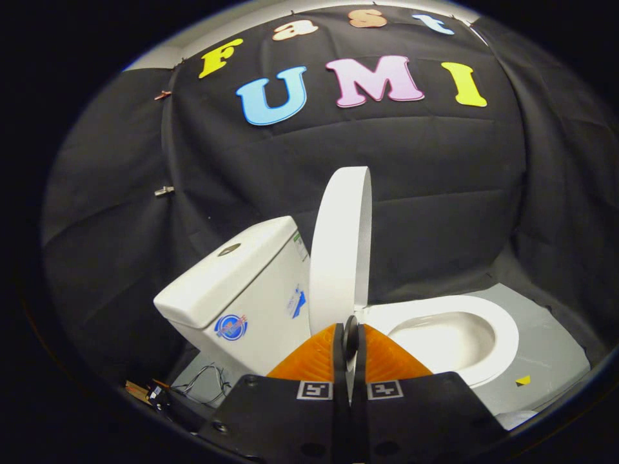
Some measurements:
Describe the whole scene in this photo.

A white toilet with its lid raised stands in front of a black cloth backdrop, and its tank has blue stickers on it. Colourful letters on the backdrop spell "Fast UMI". A gripper with orange fingers and black-and-white square markers reaches in from the bottom of the view.

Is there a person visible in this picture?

No, nobody is visible.

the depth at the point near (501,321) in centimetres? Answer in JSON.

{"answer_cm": 26.4}

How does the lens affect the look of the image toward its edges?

It is a wide fisheye view, with curved distortion and black, darkened corners.

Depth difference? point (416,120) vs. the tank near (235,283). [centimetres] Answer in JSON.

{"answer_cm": 36.2}

